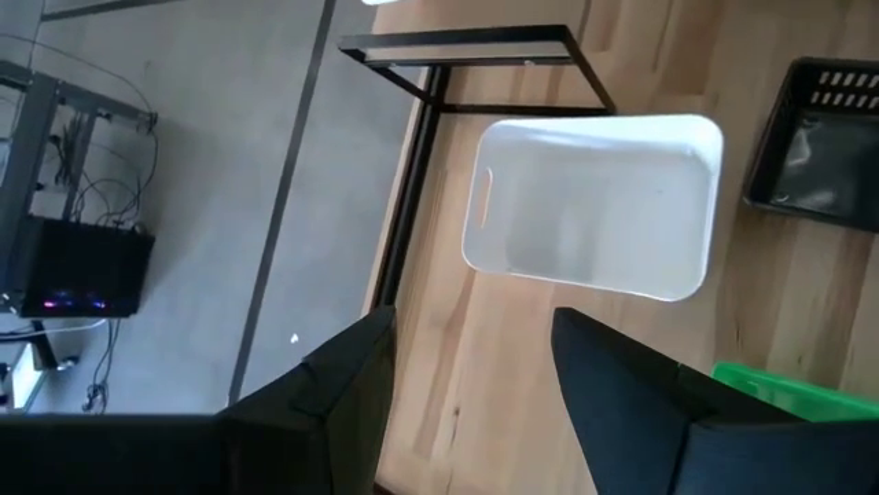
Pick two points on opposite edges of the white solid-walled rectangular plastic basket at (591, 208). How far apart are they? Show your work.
True size ≈ 15.6 cm
Edges: (580, 284), (603, 117)
Apparent size = sqrt((603 - 580)^2 + (284 - 117)^2) = 169 px
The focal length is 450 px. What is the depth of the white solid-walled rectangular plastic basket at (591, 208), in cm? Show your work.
Distance from the camera = focal length * true size / apparent size = 450 * 15.6 / 169 = 41.5 cm
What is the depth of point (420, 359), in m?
0.509
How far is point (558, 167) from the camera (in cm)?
45.4
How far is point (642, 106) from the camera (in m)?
0.422
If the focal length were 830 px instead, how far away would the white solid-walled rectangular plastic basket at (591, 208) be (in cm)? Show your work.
Distance from the camera = focal length * true size / apparent size = 830 * 15.6 / 169 = 76.6 cm
